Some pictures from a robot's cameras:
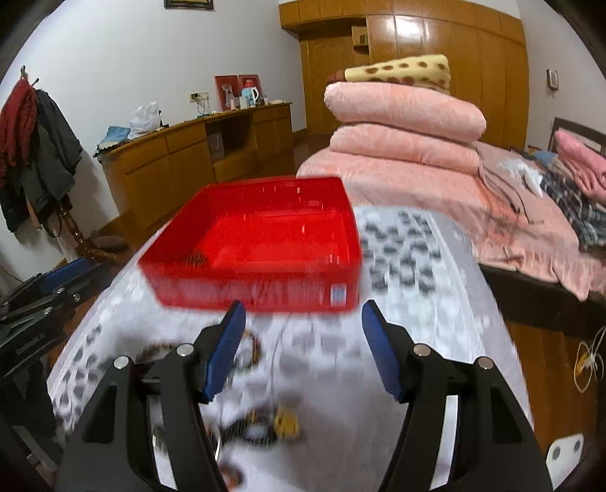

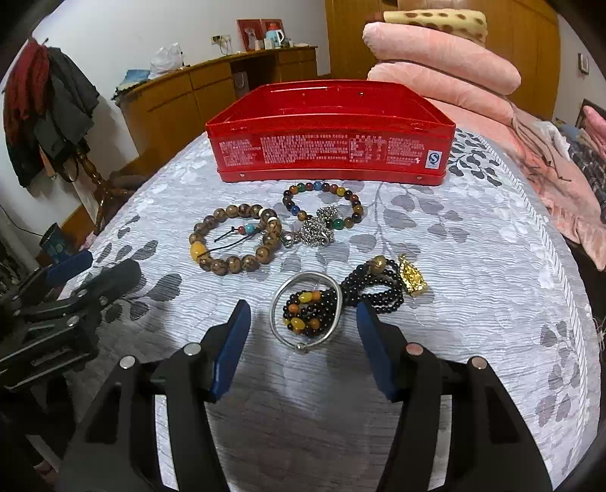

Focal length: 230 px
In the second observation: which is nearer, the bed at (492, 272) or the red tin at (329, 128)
The bed is nearer the lens.
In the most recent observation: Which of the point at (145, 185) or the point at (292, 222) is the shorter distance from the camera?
The point at (292, 222), I think.
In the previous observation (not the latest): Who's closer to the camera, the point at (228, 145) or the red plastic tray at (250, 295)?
It looks like the red plastic tray at (250, 295) is nearer.
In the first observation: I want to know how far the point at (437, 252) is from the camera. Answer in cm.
The point at (437, 252) sits about 29 centimetres away.
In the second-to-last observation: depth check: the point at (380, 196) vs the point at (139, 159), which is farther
The point at (139, 159) is more distant.
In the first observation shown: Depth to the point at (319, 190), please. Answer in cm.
Close to 39 centimetres.
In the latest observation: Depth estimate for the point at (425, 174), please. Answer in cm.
20 centimetres.
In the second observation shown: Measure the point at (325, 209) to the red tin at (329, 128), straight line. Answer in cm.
Best guess: 7 centimetres.
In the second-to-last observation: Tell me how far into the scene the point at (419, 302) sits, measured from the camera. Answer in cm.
Depth: 23 centimetres.
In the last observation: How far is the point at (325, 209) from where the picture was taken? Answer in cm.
It's about 17 centimetres away.
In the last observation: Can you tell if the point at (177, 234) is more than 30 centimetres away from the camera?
no
